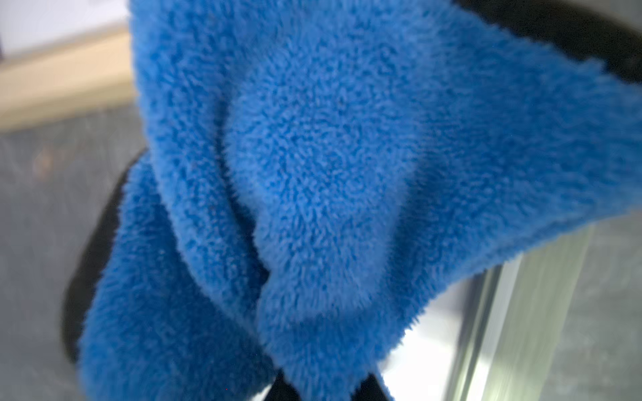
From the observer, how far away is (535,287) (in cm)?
10.0

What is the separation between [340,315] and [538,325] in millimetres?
104

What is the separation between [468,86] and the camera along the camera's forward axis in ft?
0.21

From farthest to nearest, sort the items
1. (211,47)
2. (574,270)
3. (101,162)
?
(101,162)
(574,270)
(211,47)

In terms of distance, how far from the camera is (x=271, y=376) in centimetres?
7.1

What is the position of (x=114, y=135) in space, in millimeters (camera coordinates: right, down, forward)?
(-112, -31, 122)

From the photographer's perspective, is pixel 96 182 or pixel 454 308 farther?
pixel 96 182

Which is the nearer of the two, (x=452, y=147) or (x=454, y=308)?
(x=452, y=147)

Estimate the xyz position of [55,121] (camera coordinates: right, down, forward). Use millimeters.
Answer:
(-149, -40, 126)

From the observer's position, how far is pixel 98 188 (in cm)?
12.8

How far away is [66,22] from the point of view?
10.4 centimetres

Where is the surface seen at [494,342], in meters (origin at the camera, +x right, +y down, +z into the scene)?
(0.081, 0.064, 0.105)

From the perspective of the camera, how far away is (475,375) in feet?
0.36

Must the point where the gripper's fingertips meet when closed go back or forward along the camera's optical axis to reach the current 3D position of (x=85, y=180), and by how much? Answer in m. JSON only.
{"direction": "forward", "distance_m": 0.034}

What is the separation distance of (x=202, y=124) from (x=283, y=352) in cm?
6.0

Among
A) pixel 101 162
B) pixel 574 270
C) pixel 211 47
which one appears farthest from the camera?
pixel 101 162

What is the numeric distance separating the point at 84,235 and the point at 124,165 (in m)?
0.05

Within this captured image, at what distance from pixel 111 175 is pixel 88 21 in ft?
0.22

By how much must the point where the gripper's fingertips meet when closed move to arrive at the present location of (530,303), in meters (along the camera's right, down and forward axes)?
(0.089, -0.006, 0.006)

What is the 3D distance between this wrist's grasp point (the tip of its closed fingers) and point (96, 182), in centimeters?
14.8

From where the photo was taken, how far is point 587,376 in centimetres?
10.2

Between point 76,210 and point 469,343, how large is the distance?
8.78 inches

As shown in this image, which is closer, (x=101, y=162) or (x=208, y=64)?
(x=208, y=64)

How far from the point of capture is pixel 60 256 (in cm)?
13.8

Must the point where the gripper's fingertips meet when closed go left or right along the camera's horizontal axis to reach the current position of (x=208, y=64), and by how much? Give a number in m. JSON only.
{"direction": "left", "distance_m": 0.035}

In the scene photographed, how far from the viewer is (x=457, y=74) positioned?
6.4 centimetres
